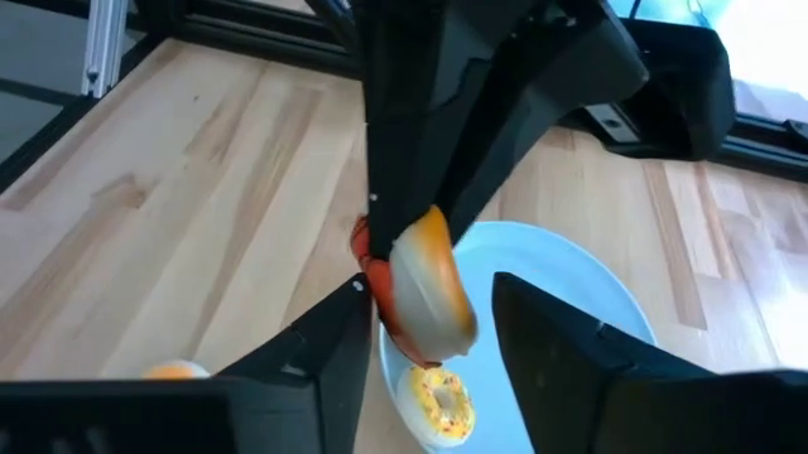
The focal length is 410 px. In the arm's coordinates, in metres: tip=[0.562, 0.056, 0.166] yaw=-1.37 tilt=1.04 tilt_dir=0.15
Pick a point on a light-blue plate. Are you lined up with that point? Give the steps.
Light-blue plate: pixel (514, 247)
Where the gripper would land if it went straight down: (439, 295)
Error right in the image ≈ 0.091 m
Error up in the image ≈ 0.133 m
Image right, in the arm's axes = (cos(yaw), sin(yaw)) = (cos(-1.37), sin(-1.37)) = (0.199, -0.980)
Image up, in the arm's axes = (-sin(yaw), cos(yaw)) = (0.980, 0.199)
Move = error right × image right + error up × image up = 0.091 × (0.199, -0.980) + 0.133 × (0.980, 0.199) = (0.148, -0.063) m
Target = tip + move = (0.562, 0.056) + (0.148, -0.063) = (0.710, -0.007) m
Distance to move = √(0.148² + (-0.063)²) = 0.161 m
Lined up (within 0.02 m)? 0.161 ≥ 0.02, so no
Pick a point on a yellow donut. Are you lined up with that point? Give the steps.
Yellow donut: pixel (433, 401)
Where the gripper would land if it went straight down: (439, 295)
Error right in the image ≈ 0.020 m
Error up in the image ≈ 0.012 m (as if seen from straight overhead; perspective puts the point's pixel below the landing spot)
Image right, in the arm's axes = (cos(yaw), sin(yaw)) = (cos(-1.37), sin(-1.37)) = (0.199, -0.980)
Image up, in the arm's axes = (-sin(yaw), cos(yaw)) = (0.980, 0.199)
Move = error right × image right + error up × image up = 0.020 × (0.199, -0.980) + 0.012 × (0.980, 0.199) = (0.016, -0.017) m
Target = tip + move = (0.562, 0.056) + (0.016, -0.017) = (0.578, 0.039) m
Distance to move = √(0.016² + (-0.017)²) = 0.023 m
Lined up (within 0.02 m)? 0.023 ≥ 0.02, so no
